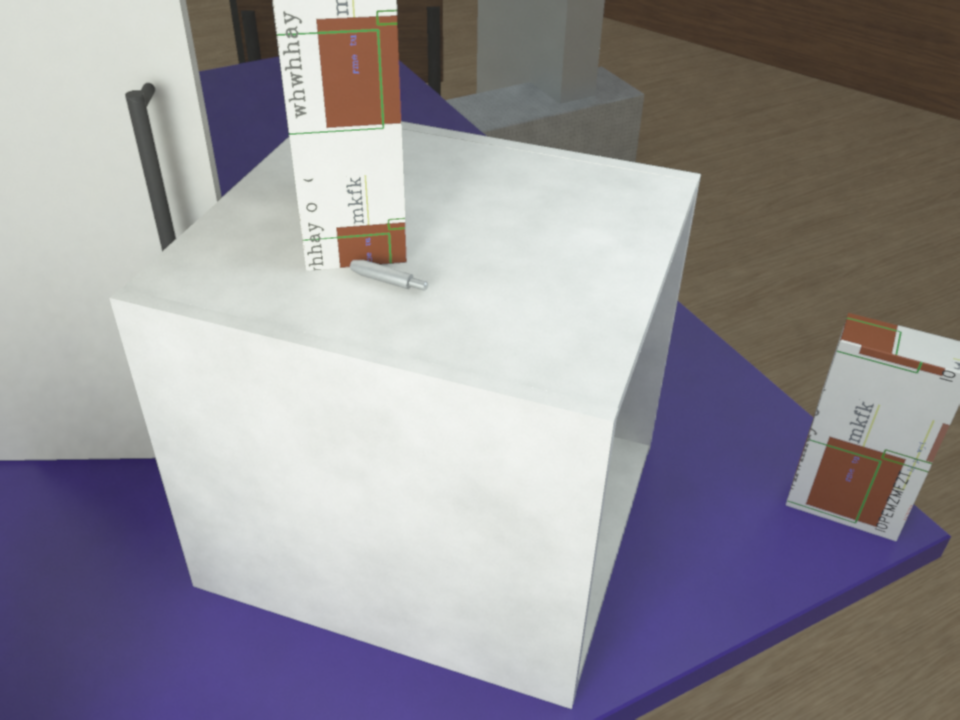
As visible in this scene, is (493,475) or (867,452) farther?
(867,452)

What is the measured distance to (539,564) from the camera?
1.826 feet

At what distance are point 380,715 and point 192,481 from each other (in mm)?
200

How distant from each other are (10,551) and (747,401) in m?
0.637

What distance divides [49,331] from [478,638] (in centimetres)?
39.5

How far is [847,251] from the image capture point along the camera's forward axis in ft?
9.124

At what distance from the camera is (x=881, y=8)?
343.9cm

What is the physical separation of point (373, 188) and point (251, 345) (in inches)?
4.38

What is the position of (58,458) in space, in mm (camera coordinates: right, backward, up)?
(-358, -805, -84)

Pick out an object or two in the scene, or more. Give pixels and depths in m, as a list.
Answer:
- box [877, 425]: 0.698 m

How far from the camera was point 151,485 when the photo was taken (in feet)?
2.586

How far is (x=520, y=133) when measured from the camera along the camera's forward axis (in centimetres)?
283.8

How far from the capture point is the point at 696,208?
2955 millimetres

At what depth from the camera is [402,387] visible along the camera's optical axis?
50.4cm

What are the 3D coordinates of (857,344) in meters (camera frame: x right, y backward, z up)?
(0.265, -0.667, 0.011)

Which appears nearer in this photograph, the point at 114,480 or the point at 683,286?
the point at 114,480

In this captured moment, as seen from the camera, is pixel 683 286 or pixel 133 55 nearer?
pixel 133 55

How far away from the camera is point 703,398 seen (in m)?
0.881
